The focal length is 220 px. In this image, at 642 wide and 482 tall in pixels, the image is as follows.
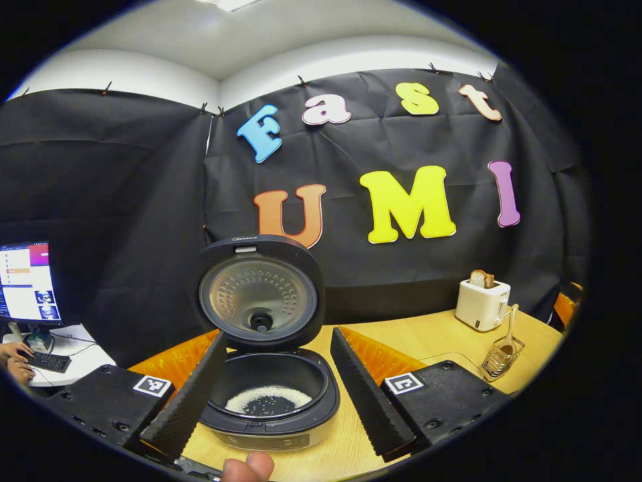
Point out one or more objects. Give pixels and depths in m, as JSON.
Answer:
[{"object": "rice cooker", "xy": [269, 395], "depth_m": 0.279}, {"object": "wooden counter", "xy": [431, 339], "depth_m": 0.512}]

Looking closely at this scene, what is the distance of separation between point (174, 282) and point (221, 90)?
6.011ft

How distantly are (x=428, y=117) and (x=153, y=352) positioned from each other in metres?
1.598

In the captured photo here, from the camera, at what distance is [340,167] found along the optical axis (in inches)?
30.23

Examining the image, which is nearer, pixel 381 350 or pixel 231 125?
pixel 381 350

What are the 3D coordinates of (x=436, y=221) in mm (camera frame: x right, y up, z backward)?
(404, 76, -656)

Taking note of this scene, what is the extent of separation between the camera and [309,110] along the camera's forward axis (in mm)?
790

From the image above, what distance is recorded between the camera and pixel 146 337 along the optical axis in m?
0.570

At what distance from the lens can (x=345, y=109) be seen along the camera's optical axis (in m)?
0.741

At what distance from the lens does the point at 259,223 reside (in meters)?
0.867

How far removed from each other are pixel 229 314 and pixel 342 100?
3.214 feet

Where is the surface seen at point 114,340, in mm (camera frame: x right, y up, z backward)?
(-775, -457, -433)

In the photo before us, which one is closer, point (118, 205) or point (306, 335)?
point (306, 335)

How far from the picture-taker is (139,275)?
0.601m

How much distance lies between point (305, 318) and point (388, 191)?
0.569 metres

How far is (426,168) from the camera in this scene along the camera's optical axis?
64.9cm

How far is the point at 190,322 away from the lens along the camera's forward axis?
79.5 centimetres

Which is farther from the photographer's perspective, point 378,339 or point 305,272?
point 378,339
